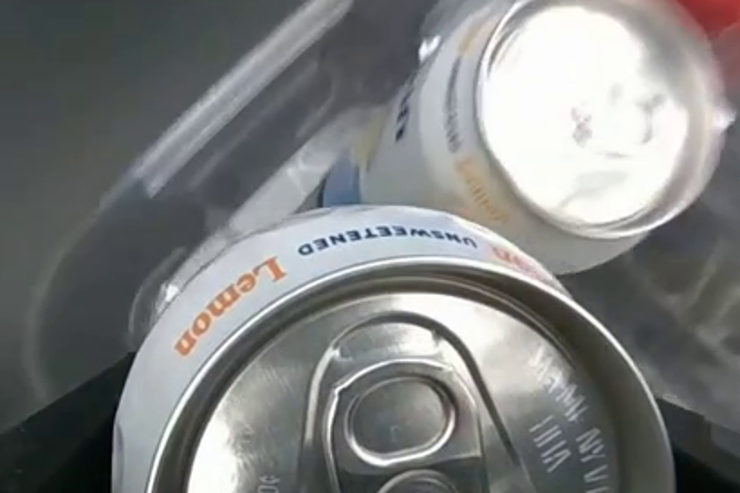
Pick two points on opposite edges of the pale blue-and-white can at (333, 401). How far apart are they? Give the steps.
Actual size ≈ 6.5 cm
Edges: (121, 401), (652, 401)
Size in the image = 652 - 121 = 531 px
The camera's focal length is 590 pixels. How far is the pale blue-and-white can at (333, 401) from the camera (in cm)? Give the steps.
Distance = focal length · actual size / size in the image = 590 · 6.5 / 531 = 7.2 cm
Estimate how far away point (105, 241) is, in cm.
22.4
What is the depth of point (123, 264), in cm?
22.5
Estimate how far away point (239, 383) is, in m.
0.07
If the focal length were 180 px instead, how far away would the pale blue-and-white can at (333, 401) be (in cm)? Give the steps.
Distance = focal length · actual size / size in the image = 180 · 6.5 / 531 = 2.2 cm
